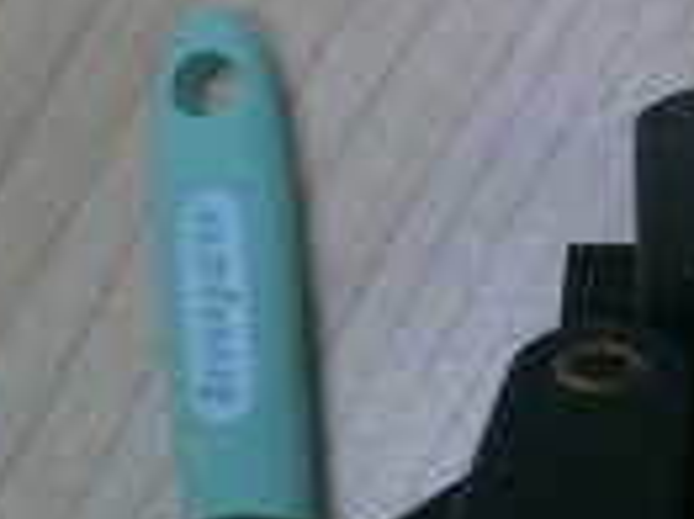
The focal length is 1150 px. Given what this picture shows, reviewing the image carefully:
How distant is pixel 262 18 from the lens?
0.136 m

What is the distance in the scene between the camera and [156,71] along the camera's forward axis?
13.4cm

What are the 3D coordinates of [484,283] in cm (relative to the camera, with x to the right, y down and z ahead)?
(1.5, 0.3, 12.6)

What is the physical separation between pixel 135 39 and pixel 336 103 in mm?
26

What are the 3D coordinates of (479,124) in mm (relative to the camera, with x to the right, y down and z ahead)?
(15, -15, 127)

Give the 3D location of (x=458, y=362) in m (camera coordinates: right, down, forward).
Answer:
(0.012, 0.011, 0.126)

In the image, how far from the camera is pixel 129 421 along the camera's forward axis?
0.137 m

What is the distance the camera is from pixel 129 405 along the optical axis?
0.137 meters

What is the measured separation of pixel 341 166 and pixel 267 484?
0.034 metres

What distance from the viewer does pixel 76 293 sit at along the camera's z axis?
5.53 inches

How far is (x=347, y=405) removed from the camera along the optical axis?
0.130 metres

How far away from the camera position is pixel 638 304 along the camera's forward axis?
0.075 meters

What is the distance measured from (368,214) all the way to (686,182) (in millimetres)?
52

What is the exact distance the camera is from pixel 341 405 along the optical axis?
13.0cm

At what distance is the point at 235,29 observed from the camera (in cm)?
13.1
